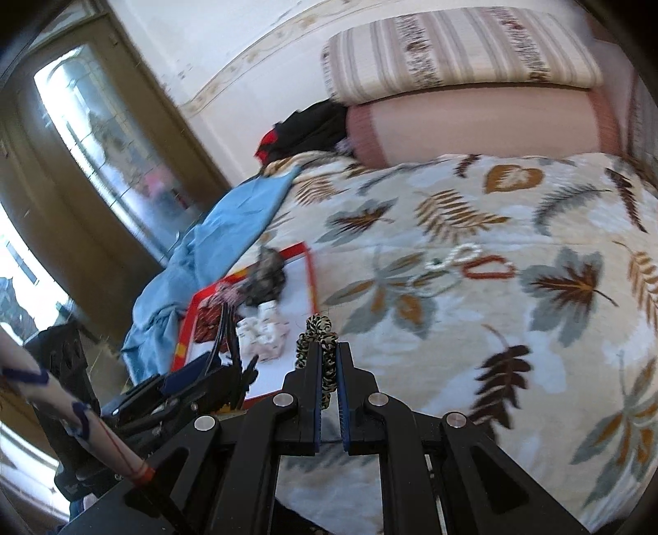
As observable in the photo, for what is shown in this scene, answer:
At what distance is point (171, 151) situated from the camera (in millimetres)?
975

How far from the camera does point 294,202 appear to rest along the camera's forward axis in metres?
0.641

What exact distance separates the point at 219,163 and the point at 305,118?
68.4cm

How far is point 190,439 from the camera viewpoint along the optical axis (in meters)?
0.056

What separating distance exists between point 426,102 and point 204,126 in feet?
3.854

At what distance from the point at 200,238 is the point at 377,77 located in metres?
0.647

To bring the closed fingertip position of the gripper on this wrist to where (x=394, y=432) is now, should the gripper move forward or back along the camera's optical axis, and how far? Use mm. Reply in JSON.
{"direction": "back", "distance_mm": 67}

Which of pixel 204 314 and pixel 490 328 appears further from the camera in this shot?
pixel 204 314

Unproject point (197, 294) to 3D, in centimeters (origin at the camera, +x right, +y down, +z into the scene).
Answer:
(-26.5, 2.2, 48.1)

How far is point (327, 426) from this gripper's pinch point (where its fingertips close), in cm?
15.1

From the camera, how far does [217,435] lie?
6.2 cm

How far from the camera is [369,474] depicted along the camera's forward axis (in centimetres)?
18.3

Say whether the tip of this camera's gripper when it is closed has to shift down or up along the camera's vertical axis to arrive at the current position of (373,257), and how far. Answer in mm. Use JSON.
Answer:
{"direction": "up", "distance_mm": 76}

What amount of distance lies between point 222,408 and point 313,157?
0.739 m

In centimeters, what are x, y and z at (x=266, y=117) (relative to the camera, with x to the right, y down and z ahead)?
(-26.4, -76.0, 95.0)

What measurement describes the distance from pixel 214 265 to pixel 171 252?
0.708 metres

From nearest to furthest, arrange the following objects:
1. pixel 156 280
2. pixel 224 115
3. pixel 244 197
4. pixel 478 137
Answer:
pixel 478 137 < pixel 156 280 < pixel 244 197 < pixel 224 115

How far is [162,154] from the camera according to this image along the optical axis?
937mm

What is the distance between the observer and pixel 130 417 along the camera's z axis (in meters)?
0.137

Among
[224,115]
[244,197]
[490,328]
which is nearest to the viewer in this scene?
[490,328]

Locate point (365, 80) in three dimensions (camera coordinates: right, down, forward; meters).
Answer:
(0.099, -0.490, 0.456)

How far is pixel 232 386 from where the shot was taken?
0.154m

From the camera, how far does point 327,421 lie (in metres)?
0.234

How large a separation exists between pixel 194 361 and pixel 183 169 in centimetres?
124.8

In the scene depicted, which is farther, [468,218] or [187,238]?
[187,238]

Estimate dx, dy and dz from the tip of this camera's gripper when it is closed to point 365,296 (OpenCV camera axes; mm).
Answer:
(53, -19, 206)

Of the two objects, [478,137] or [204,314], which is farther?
[478,137]
